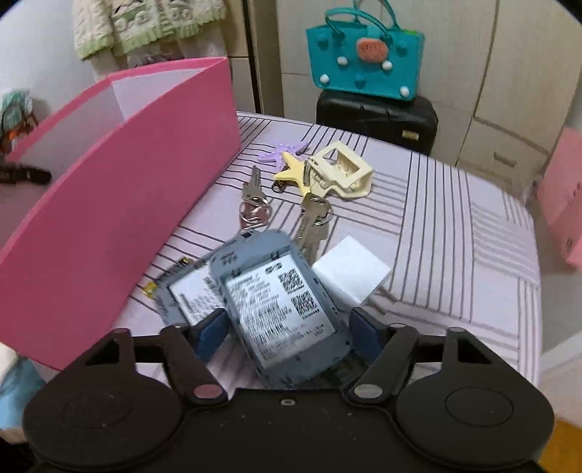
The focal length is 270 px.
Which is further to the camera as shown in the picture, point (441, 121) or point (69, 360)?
point (441, 121)

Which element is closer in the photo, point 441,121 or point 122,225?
point 122,225

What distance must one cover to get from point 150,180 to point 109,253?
0.062 meters

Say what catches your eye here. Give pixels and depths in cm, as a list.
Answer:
- pink box (109, 218): 15.2 cm
- teal bag (364, 62): 58.2 cm
- cream clip (342, 171): 24.0 cm
- white charger block (351, 271): 17.1 cm

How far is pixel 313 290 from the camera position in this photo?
14.4 cm

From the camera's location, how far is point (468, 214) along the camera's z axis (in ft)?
0.749

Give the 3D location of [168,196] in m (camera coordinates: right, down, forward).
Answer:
(-0.097, -0.045, 0.205)

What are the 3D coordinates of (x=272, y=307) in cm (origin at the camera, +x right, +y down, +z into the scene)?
(-0.7, 2.9, 13.9)

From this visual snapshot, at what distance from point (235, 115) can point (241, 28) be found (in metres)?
1.006

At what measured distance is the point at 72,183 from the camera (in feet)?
0.378

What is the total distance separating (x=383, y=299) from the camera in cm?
18.4

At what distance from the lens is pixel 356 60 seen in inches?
23.10

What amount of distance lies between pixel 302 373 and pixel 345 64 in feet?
2.514

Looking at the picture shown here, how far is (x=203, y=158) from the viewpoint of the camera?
235 mm

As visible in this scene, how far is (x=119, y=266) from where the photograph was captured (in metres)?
0.172

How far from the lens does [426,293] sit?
0.184m

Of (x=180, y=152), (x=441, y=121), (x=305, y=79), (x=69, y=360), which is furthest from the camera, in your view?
(x=305, y=79)

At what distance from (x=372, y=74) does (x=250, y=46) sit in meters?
0.364
